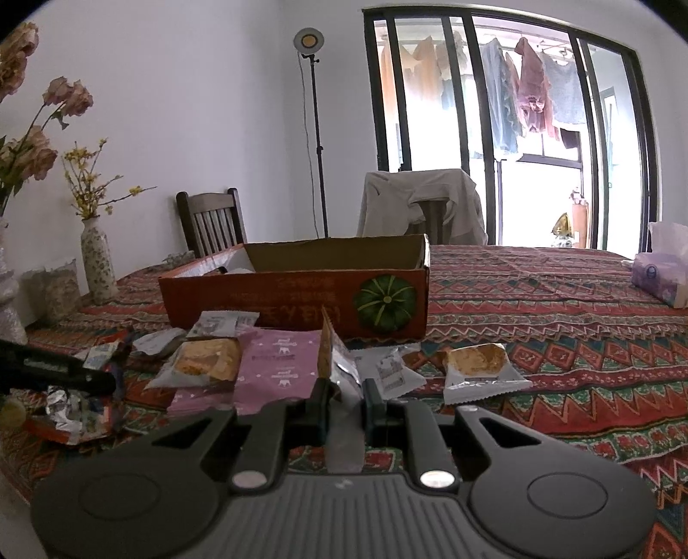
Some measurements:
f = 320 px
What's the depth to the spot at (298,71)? 1.72 m
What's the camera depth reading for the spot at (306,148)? 1.92 m
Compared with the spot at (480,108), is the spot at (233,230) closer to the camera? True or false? True
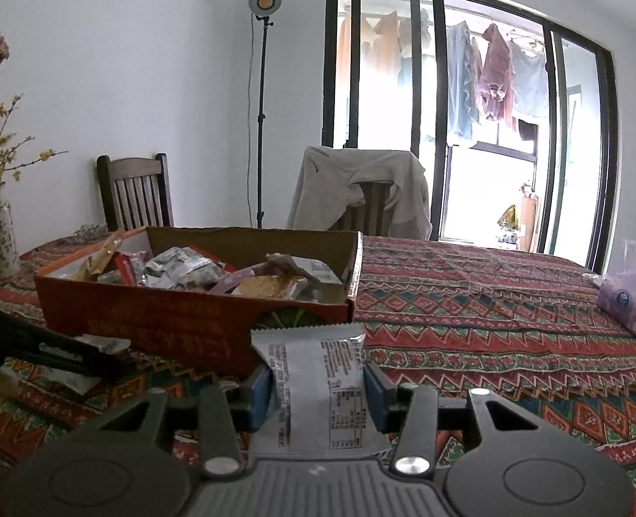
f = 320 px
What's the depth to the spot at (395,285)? 0.44 m
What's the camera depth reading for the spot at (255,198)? 1.92 m
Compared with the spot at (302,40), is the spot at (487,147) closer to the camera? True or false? False
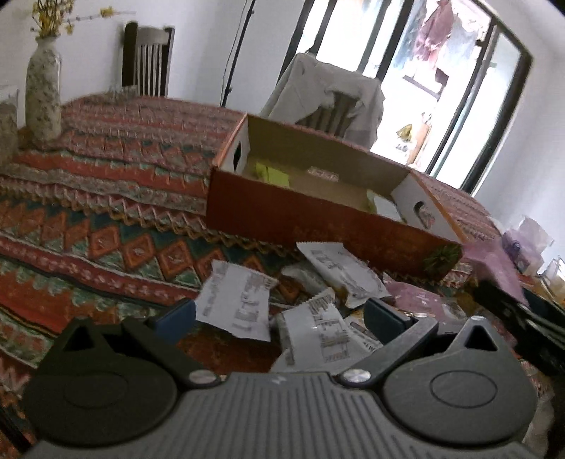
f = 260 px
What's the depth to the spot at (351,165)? 0.46 m
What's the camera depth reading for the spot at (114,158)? 0.32 m
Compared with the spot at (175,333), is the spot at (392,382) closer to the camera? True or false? True
